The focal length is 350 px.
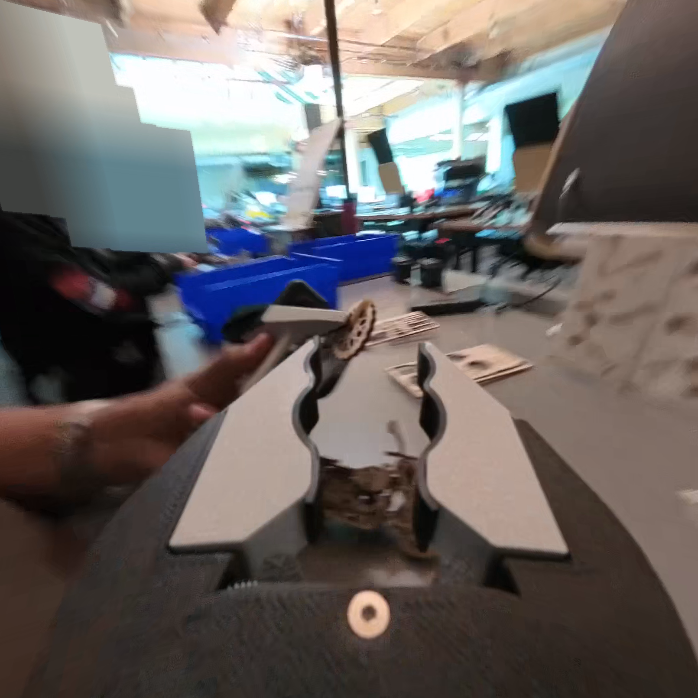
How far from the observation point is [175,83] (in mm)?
5404

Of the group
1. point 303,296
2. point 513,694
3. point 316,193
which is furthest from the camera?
point 316,193

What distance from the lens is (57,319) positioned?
989 mm

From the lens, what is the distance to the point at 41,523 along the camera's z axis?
23.8 centimetres

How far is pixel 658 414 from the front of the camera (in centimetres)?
32.1

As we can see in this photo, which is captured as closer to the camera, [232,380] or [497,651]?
[497,651]

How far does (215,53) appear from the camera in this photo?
17.809 feet

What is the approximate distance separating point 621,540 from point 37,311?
126.3 centimetres

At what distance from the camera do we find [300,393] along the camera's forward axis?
10.1 centimetres

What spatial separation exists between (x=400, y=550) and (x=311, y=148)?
5.182 ft

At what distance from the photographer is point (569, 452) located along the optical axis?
0.29 m

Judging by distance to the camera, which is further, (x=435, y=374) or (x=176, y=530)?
(x=435, y=374)

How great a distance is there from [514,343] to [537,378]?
0.374ft

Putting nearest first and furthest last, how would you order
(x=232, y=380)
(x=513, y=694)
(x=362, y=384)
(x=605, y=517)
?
1. (x=513, y=694)
2. (x=605, y=517)
3. (x=232, y=380)
4. (x=362, y=384)

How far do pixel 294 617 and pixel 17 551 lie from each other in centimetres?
25.4

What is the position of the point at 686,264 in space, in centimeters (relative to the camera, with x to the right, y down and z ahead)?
(34.4, -8.4, 33.9)

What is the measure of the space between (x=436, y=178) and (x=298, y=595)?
8.630 ft

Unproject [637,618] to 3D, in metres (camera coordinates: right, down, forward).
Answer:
(0.044, 0.041, 0.047)

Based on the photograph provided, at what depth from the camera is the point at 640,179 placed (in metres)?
0.40

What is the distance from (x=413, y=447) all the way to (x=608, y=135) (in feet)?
1.53

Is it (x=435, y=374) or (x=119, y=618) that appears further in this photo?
(x=435, y=374)

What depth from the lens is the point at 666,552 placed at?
19.9 centimetres

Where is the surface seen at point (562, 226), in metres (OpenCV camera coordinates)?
(0.292, -0.165, 0.470)
